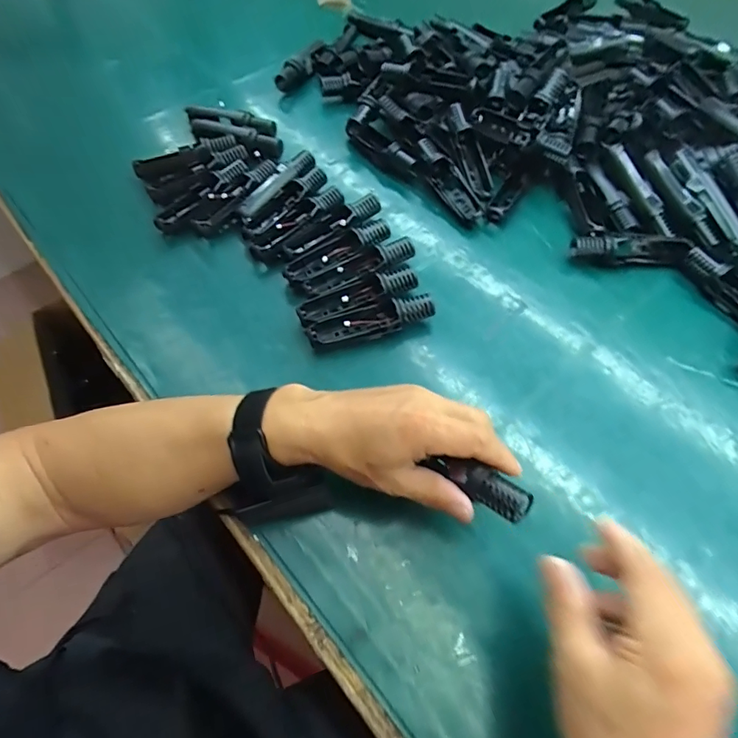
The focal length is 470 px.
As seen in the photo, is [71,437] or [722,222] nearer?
[71,437]

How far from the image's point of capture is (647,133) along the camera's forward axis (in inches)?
21.58

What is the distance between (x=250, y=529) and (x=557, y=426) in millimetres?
274

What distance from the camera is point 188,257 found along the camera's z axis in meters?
0.593

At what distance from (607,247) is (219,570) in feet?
1.886

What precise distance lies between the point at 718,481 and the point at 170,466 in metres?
0.431

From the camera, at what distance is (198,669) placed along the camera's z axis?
485 mm

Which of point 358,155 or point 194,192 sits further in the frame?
point 358,155

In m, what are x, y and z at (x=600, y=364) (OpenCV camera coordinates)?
(0.220, -0.005, 0.447)

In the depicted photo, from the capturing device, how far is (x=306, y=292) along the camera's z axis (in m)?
0.475

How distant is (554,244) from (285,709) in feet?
1.871

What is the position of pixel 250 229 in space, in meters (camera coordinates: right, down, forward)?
(-0.130, -0.153, 0.516)

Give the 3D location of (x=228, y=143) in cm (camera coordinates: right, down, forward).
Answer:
(-16.6, -26.7, 55.9)

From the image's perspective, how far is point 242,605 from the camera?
551mm

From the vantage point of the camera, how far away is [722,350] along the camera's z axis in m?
0.451

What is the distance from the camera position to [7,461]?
311 millimetres

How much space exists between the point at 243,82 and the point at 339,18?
1.125 ft

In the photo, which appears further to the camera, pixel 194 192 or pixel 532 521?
pixel 194 192

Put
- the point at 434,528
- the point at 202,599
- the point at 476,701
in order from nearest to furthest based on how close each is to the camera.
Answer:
the point at 476,701 < the point at 434,528 < the point at 202,599

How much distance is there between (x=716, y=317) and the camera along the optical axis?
1.554 feet

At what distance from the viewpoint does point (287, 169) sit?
533 millimetres

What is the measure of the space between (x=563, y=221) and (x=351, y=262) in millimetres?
260

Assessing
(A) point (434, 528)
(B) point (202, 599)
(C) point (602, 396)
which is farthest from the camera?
(B) point (202, 599)
